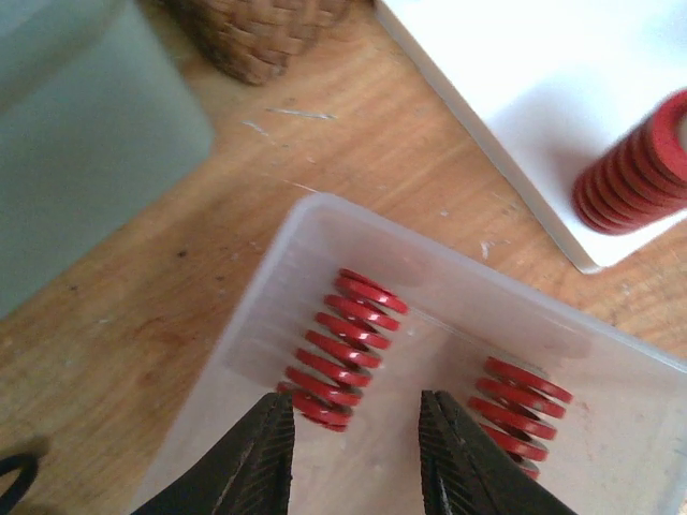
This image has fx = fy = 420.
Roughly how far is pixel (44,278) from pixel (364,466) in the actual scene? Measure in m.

Estimated: 0.159 meters.

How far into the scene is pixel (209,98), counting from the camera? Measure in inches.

Approximately 8.1 inches.

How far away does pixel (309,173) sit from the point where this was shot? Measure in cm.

The depth is 19.1 centimeters.

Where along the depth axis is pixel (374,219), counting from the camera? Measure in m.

Around 0.110 meters.

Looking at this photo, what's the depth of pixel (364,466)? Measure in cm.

The camera is 16.3 centimeters from pixel (364,466).

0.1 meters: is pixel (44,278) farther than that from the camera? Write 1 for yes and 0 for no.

1

